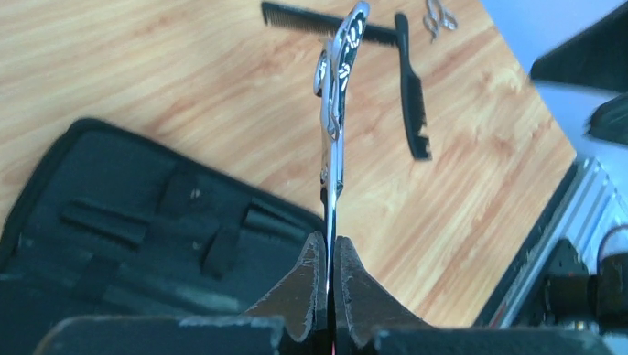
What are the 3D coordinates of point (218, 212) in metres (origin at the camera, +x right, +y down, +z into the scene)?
(-0.077, 0.029, 0.324)

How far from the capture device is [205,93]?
369mm

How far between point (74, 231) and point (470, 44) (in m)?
0.55

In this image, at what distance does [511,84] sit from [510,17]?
11.8cm

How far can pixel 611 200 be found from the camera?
25.90 inches

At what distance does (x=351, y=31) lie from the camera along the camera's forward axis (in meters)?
0.16

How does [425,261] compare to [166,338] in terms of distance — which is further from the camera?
[425,261]

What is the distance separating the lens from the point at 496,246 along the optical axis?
49.2cm

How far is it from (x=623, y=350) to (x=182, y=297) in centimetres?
64.8

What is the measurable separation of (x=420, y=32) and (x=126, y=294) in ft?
1.53

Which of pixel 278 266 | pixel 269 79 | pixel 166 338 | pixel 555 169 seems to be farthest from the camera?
pixel 555 169

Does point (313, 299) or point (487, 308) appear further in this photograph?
point (487, 308)

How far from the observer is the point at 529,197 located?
0.55 metres

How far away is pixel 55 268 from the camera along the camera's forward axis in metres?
0.27

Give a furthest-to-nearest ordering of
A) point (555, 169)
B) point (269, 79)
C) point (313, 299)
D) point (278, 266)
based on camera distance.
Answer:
1. point (555, 169)
2. point (269, 79)
3. point (278, 266)
4. point (313, 299)

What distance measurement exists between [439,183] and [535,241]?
0.604 feet

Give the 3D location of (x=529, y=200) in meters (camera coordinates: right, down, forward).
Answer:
(0.310, 0.033, 0.549)

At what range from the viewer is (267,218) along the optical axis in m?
0.34

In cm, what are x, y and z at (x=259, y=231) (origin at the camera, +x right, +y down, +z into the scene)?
(-4.5, 4.5, 33.4)

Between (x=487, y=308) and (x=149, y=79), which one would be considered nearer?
(x=149, y=79)

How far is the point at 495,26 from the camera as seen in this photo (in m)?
0.63

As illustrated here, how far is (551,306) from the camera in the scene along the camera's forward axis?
486mm

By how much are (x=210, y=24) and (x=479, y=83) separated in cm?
38.3
